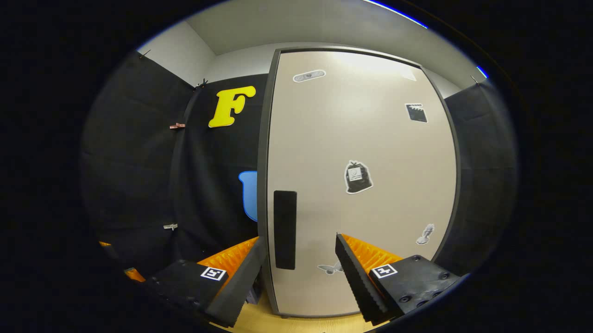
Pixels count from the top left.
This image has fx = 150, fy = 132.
Operator: At what distance from the camera does pixel (344, 266) appear (cm)? Digits only.
Robot: 9.4
Operator: Depth-wise, pixel (416, 151) or pixel (231, 65): which comes first?
Robot: pixel (416, 151)
Operator: Is the camera closer to pixel (314, 125) than to pixel (211, 105)?
Robot: yes
Operator: Distance of pixel (231, 181) from the lens (cm)? Digits only.
Robot: 78.6
Operator: How far back from the lens is pixel (357, 258) (cm)? Digits only.
Robot: 8.4
Operator: How far is pixel (344, 266) away from pixel (231, 181) (cm)? Digits only.
Robot: 80.7
Operator: How much distance lies between pixel (314, 125) and pixel (231, 65), point to point (cm)? Digits only.
Robot: 126.7
